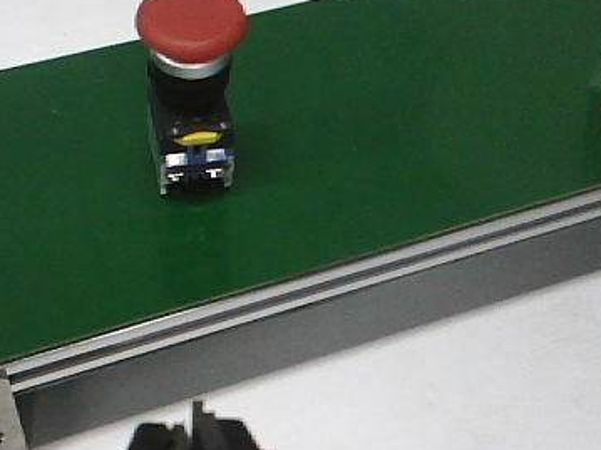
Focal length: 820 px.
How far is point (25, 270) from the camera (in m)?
0.311
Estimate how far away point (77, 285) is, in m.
0.307
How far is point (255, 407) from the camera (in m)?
0.356
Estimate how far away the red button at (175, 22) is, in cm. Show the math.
Actual size ≈ 3.7 cm
Endpoints: (136, 22), (246, 22)
Size in pixels = 246 − 136 = 110 px
Depth = focal length × actual size / size in pixels = 820 × 3.7 / 110 = 27.6 cm
